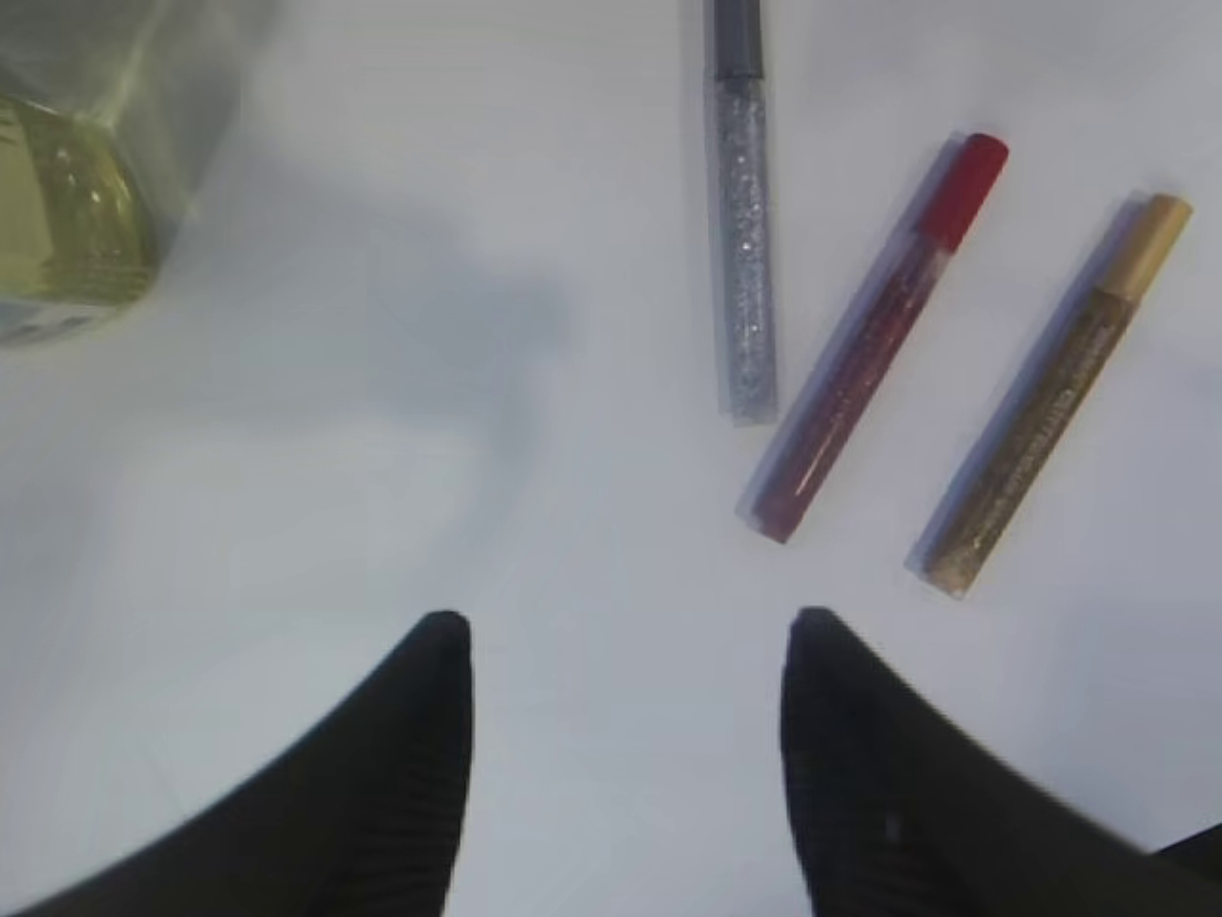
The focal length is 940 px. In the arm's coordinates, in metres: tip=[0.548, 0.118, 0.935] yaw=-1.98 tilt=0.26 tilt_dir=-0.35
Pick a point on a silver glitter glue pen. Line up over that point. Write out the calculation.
Silver glitter glue pen: pixel (749, 363)
Where the gripper would land: (631, 472)
Error right in the picture: about 0.035 m
Error up in the picture: about 0.033 m
Picture right, in the arm's axes = (cos(yaw), sin(yaw)) = (cos(-1.98), sin(-1.98)) = (-0.398, -0.917)
Picture up, in the arm's axes = (-sin(yaw), cos(yaw)) = (0.917, -0.398)
Move = error right * picture right + error up * picture up = 0.035 * (-0.398, -0.917) + 0.033 * (0.917, -0.398) = (0.016, -0.045) m
New position = tip + move = (0.548, 0.118) + (0.016, -0.045) = (0.564, 0.073) m
Length of the move = sqrt(0.016^2 + (-0.045)^2) = 0.048 m
Lined up already (within 0.02 m)? 0.048 >= 0.02, so no
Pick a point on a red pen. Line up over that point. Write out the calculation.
Red pen: pixel (816, 440)
Where the gripper would land: (631, 472)
Error right in the picture: about 0.054 m
Error up in the picture: about 0.011 m
Picture right, in the arm's axes = (cos(yaw), sin(yaw)) = (cos(-1.98), sin(-1.98)) = (-0.398, -0.917)
Picture up, in the arm's axes = (-sin(yaw), cos(yaw)) = (0.917, -0.398)
Move = error right * picture right + error up * picture up = 0.054 * (-0.398, -0.917) + 0.011 * (0.917, -0.398) = (-0.011, -0.054) m
New position = tip + move = (0.548, 0.118) + (-0.011, -0.054) = (0.537, 0.064) m
Length of the move = sqrt((-0.011)^2 + (-0.054)^2) = 0.055 m
Lined up already (within 0.02 m)? 0.055 >= 0.02, so no
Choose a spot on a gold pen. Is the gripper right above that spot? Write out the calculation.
Gold pen: pixel (974, 530)
Where the gripper would land: (631, 472)
Error right in the picture: about 0.101 m
Error up in the picture: about -0.015 m
Picture right, in the arm's axes = (cos(yaw), sin(yaw)) = (cos(-1.98), sin(-1.98)) = (-0.398, -0.917)
Picture up, in the arm's axes = (-sin(yaw), cos(yaw)) = (0.917, -0.398)
Move = error right * picture right + error up * picture up = 0.101 * (-0.398, -0.917) + (-0.015) * (0.917, -0.398) = (-0.054, -0.087) m
New position = tip + move = (0.548, 0.118) + (-0.054, -0.087) = (0.494, 0.031) m
Length of the move = sqrt((-0.054)^2 + (-0.087)^2) = 0.102 m
Lined up (within 0.02 m)? 0.102 >= 0.02, so no
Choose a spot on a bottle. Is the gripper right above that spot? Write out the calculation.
Bottle: pixel (117, 86)
Where the gripper would land: (631, 472)
Error right in the picture: about -0.151 m
Error up in the picture: about 0.112 m
Picture right, in the arm's axes = (cos(yaw), sin(yaw)) = (cos(-1.98), sin(-1.98)) = (-0.398, -0.917)
Picture up, in the arm's axes = (-sin(yaw), cos(yaw)) = (0.917, -0.398)
Move = error right * picture right + error up * picture up = -0.151 * (-0.398, -0.917) + 0.112 * (0.917, -0.398) = (0.163, 0.094) m
New position = tip + move = (0.548, 0.118) + (0.163, 0.094) = (0.711, 0.212) m
Length of the move = sqrt(0.163^2 + 0.094^2) = 0.188 m
Lined up (within 0.02 m)? 0.188 >= 0.02, so no
